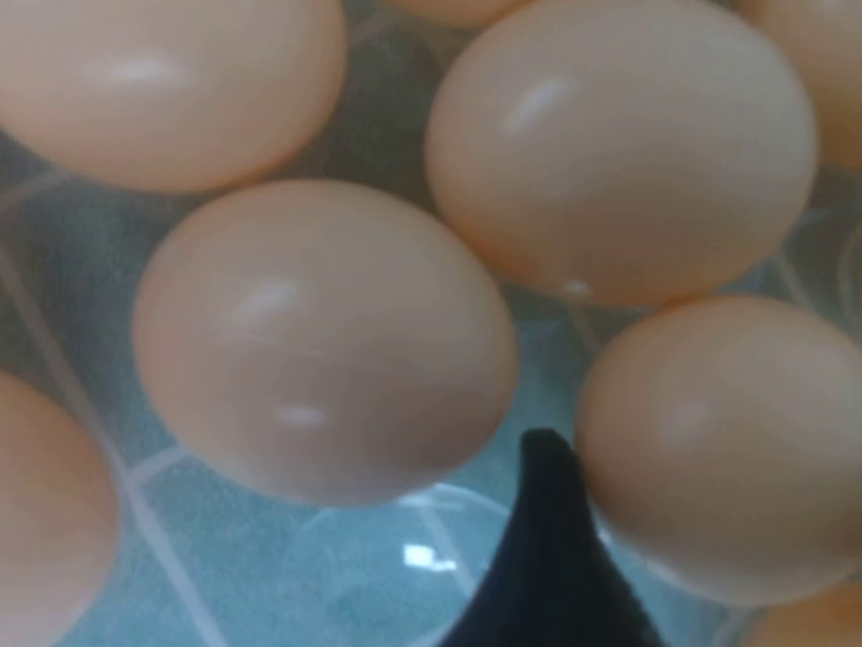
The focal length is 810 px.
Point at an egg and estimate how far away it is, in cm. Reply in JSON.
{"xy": [621, 147], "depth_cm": 10.2}
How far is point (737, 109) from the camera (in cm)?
10.3
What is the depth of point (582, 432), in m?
0.113
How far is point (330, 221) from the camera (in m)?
0.103
